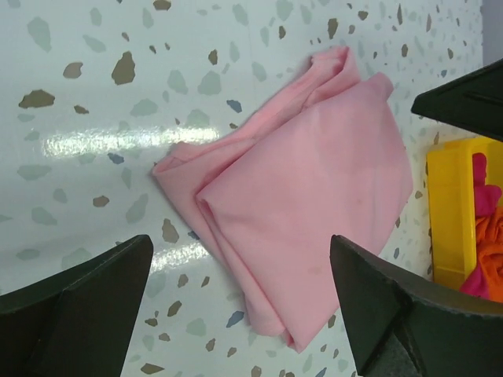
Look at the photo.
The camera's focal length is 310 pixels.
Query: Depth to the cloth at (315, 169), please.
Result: 28.0 centimetres
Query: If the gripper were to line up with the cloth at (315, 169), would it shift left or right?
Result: right
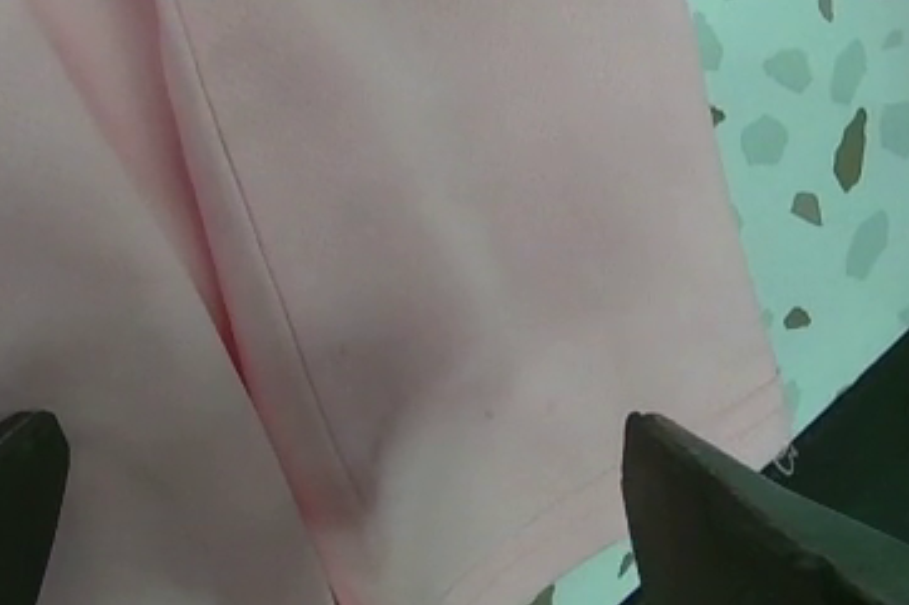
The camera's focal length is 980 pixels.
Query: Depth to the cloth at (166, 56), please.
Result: 14.2 centimetres
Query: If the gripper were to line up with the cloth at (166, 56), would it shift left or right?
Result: left
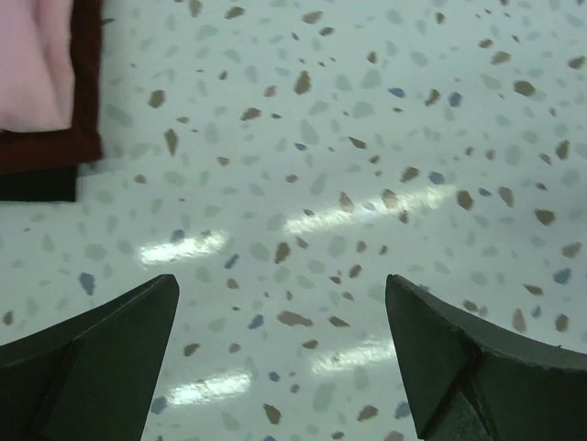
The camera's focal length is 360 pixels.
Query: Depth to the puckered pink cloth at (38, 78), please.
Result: 25.8 centimetres
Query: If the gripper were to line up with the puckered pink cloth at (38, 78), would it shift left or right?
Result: left
